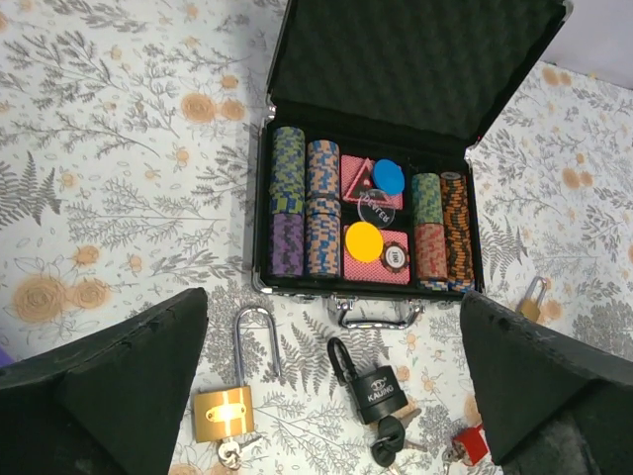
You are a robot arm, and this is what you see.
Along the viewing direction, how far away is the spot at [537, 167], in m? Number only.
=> 0.69
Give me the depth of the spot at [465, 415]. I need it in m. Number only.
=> 0.52
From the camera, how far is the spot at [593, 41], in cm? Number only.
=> 74
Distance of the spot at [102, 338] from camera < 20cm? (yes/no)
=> Yes.
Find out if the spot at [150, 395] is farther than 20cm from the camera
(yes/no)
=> No.
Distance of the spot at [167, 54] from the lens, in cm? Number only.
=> 52
